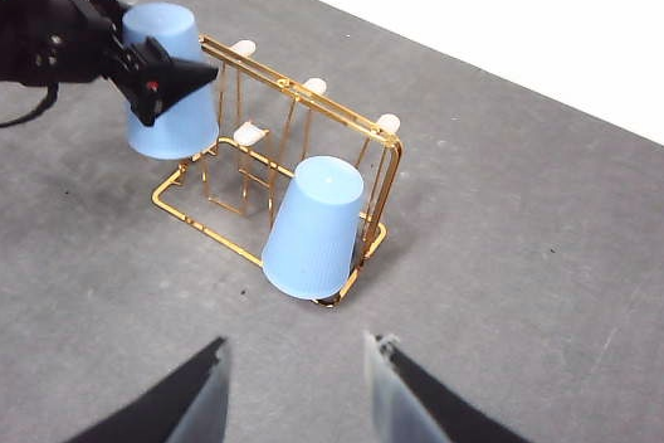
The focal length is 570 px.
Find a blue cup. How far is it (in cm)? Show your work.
Pixel: (308, 248)
Opposite edges: (293, 296), (345, 161)
Apparent size = √((345 − 293)² + (296 − 161)²) = 145 px
Actual size ≈ 12.6 cm
Distance from the camera = focal length × actual size / apparent size = 570 × 12.6 / 145 = 49.5 cm
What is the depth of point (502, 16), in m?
0.774
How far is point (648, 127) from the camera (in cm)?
77.9
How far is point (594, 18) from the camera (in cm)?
72.0
